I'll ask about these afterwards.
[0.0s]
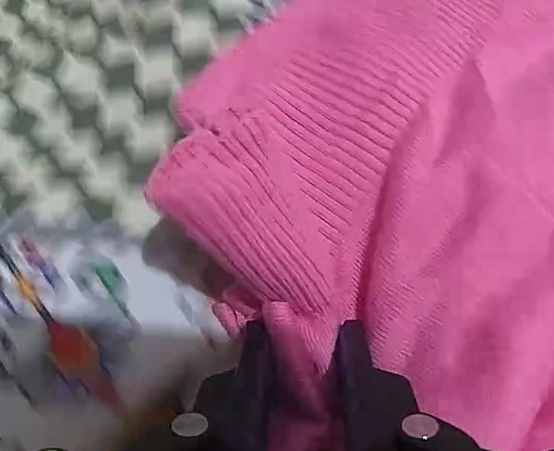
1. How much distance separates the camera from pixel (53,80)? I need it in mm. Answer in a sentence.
That's 175mm.
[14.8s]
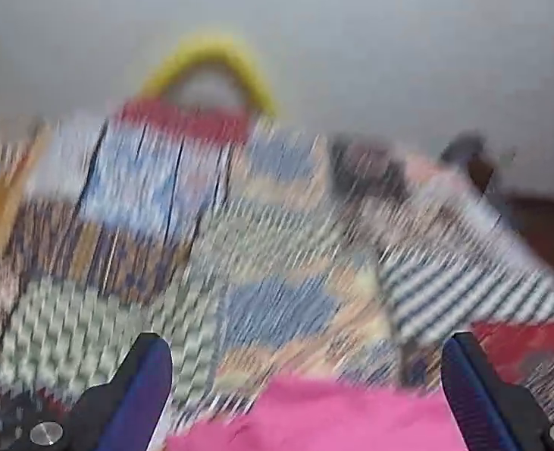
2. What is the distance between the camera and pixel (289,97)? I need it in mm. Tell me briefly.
Depth: 1598mm.
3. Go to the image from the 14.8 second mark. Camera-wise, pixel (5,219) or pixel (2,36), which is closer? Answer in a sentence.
Pixel (5,219) is closer to the camera.
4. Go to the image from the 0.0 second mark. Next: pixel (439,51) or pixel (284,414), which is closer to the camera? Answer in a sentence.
Pixel (284,414) sits closer.
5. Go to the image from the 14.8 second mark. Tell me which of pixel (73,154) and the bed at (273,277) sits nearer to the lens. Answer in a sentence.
It's the bed at (273,277).
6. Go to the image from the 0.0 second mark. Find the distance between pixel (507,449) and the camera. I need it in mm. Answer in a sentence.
It's about 97mm away.
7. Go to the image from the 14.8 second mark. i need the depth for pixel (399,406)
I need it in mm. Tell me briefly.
Maybe 349mm.
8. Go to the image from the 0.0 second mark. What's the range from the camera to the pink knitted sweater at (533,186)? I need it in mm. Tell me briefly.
122mm or so.
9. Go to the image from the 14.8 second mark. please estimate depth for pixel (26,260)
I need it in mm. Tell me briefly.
Maybe 537mm.
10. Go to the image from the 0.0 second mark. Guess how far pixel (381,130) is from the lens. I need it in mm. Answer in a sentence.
It's about 122mm away.
